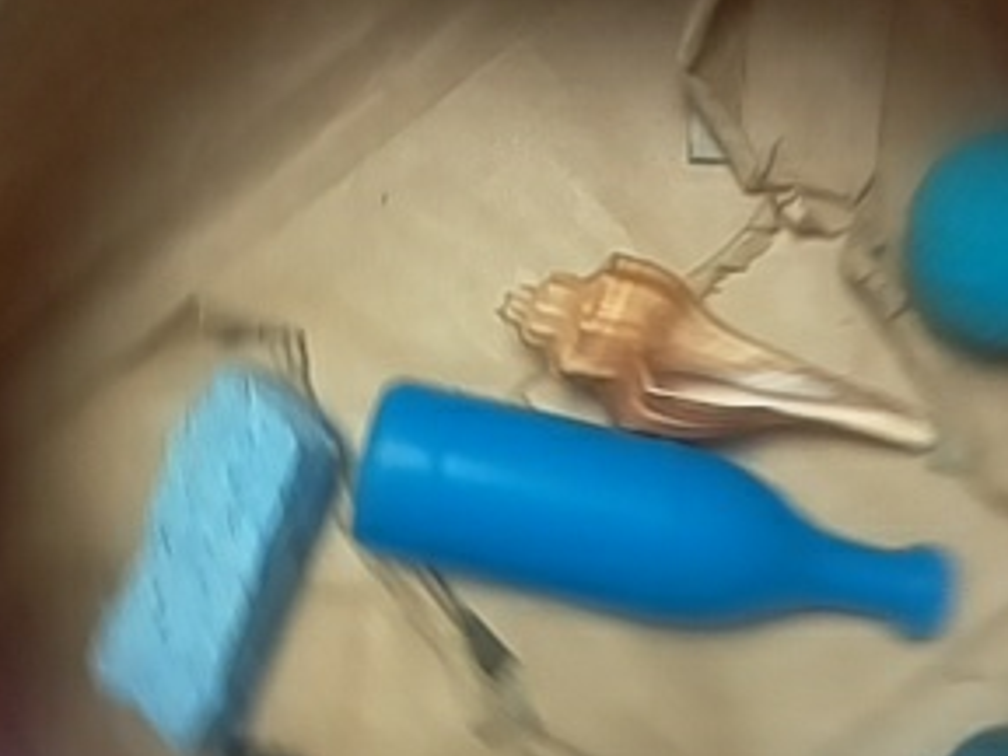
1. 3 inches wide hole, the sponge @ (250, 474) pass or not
Yes.
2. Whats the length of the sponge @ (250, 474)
2.7 inches end to end.
